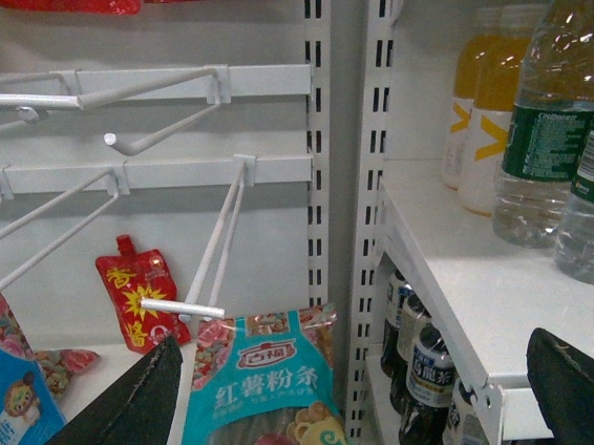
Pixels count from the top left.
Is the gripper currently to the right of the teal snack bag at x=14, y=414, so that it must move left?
yep
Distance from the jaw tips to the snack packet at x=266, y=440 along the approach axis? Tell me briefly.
19.7 cm more.
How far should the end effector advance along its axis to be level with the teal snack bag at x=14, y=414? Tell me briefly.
About 16.8 cm along the axis.
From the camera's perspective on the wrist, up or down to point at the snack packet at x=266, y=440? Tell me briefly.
Down, toward the snack packet at x=266, y=440.
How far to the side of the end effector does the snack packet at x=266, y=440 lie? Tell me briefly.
Something like 5.7 cm left.
